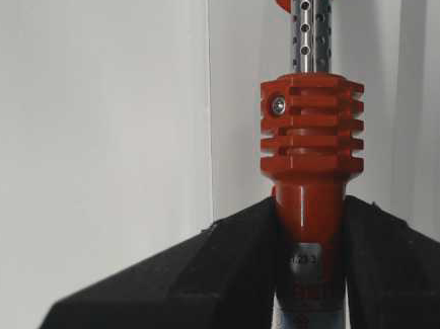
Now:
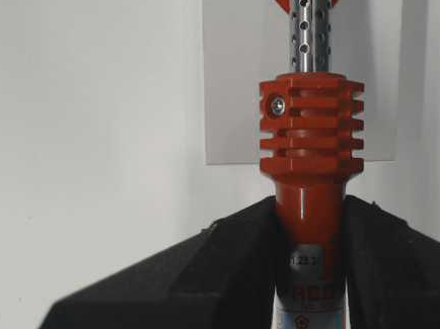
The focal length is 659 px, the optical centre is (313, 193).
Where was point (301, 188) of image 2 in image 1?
moved
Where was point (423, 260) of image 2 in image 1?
on the gripper
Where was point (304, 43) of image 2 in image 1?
moved
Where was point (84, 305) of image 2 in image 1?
on the gripper
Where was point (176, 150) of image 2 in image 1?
hidden
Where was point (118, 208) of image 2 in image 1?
out of view
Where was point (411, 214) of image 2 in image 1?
out of view
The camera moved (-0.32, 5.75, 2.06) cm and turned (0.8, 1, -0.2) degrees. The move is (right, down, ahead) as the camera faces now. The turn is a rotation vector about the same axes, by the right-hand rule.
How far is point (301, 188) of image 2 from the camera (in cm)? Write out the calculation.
Same point in image 1: it moved, so can't triangulate
Estimated depth ~ 14.9 cm
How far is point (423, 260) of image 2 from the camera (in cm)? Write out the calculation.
Same point in image 1: it moves with the camera, so can't triangulate
Estimated depth ~ 10.1 cm
